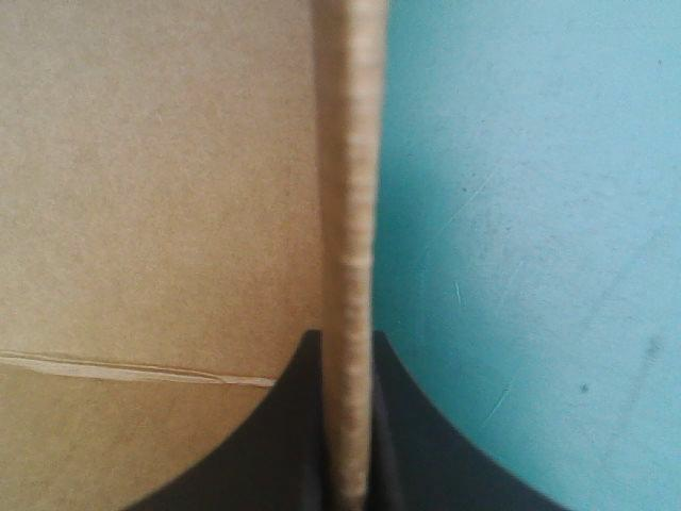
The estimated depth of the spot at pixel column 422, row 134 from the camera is 301 millimeters.
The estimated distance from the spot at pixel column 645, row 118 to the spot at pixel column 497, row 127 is 73 millimeters.
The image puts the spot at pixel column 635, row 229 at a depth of 268 millimeters.
